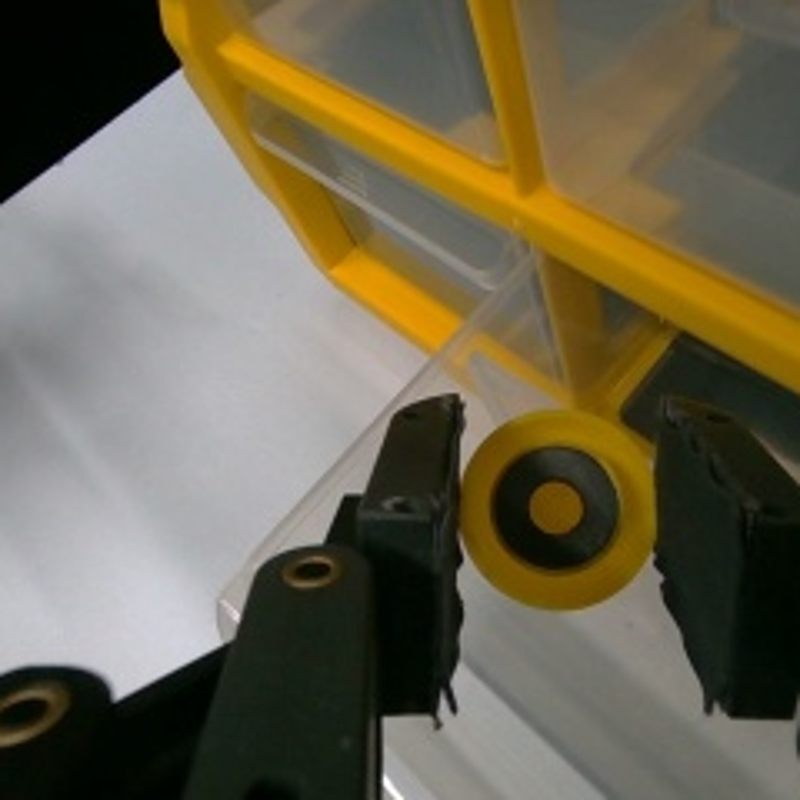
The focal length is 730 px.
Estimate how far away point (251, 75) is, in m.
0.207
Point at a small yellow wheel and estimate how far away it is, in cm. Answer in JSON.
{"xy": [558, 478], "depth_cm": 8.8}
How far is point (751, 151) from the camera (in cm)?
10.6
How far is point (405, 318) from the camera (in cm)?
27.2
